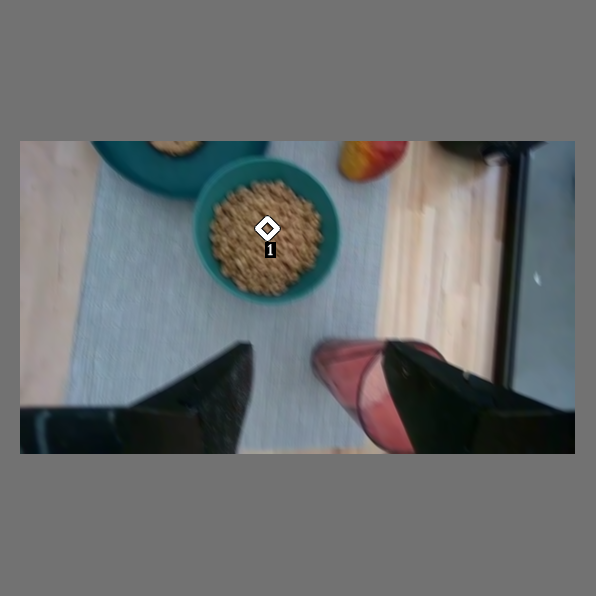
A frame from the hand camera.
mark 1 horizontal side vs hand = left
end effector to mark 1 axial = 21.0 centimetres
